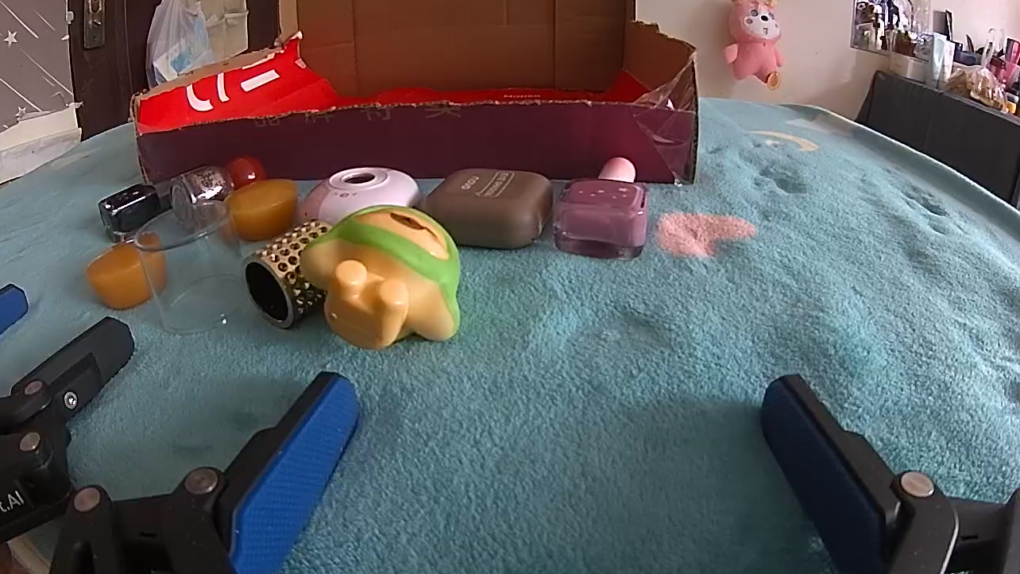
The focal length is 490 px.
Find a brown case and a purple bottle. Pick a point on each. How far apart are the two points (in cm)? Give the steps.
Brown case: at (481, 207), depth ~ 18.1 cm
Purple bottle: at (600, 218), depth ~ 17.8 cm
Gap across the image ~ 4.4 cm
Depth gap = 18.1 - 17.8 = 0.3 cm
Total distance = sqrt(gap across the image**2 + depth gap**2) = sqrt(4.4**2 + 0.3**2) = 4.4 cm
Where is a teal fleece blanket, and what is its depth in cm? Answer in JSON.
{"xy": [560, 519], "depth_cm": 8.3}
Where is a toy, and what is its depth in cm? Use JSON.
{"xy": [388, 268], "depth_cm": 11.7}
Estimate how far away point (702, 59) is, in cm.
123.3
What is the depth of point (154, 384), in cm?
10.1
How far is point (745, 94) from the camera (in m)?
1.263
